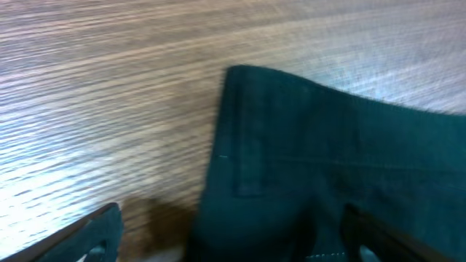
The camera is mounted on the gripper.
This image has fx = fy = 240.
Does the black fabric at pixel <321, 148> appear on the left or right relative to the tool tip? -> right
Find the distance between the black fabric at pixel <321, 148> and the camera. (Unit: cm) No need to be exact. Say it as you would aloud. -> thirteen centimetres
